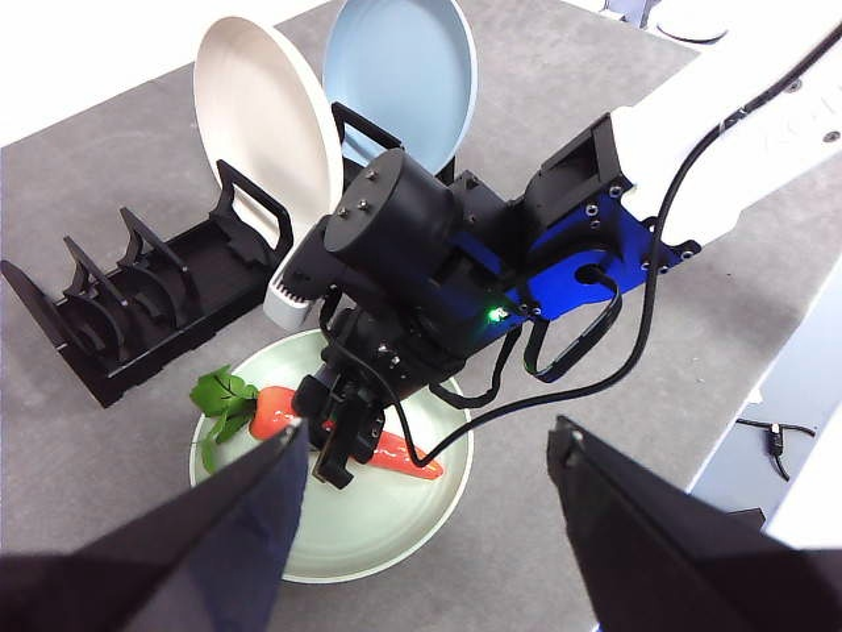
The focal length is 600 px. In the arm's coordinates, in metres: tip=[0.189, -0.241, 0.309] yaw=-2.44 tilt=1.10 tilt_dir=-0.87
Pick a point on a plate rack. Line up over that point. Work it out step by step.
Plate rack: pixel (132, 316)
Going straight down, the gripper lands: below the picture
Error right in the picture ≈ -0.249 m
Error up in the picture ≈ 0.275 m
Picture right, in the arm's axes = (cos(yaw), sin(yaw)) = (cos(-2.44), sin(-2.44)) = (-0.764, -0.645)
Picture up, in the arm's axes = (-sin(yaw), cos(yaw)) = (0.645, -0.764)
Move = error right × picture right + error up × picture up = -0.249 × (-0.764, -0.645) + 0.275 × (0.645, -0.764) = (0.368, -0.049) m
Goal = tip + move = (0.189, -0.241) + (0.368, -0.049) = (0.557, -0.290) m
Distance to move = √(0.368² + (-0.049)²) = 0.371 m
Lined up to begin with (within 0.02 m)? 0.371 ≥ 0.02, so no
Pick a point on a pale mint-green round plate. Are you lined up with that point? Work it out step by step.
Pale mint-green round plate: pixel (380, 526)
Going straight down, the gripper lands: below the picture
Error right in the picture ≈ -0.038 m
Error up in the picture ≈ 0.112 m
Picture right, in the arm's axes = (cos(yaw), sin(yaw)) = (cos(-2.44), sin(-2.44)) = (-0.764, -0.645)
Picture up, in the arm's axes = (-sin(yaw), cos(yaw)) = (0.645, -0.764)
Move = error right × picture right + error up × picture up = -0.038 × (-0.764, -0.645) + 0.112 × (0.645, -0.764) = (0.101, -0.061) m
Goal = tip + move = (0.189, -0.241) + (0.101, -0.061) = (0.290, -0.302) m
Distance to move = √(0.101² + (-0.061)²) = 0.118 m
Lined up (within 0.02 m)? 0.118 ≥ 0.02, so no
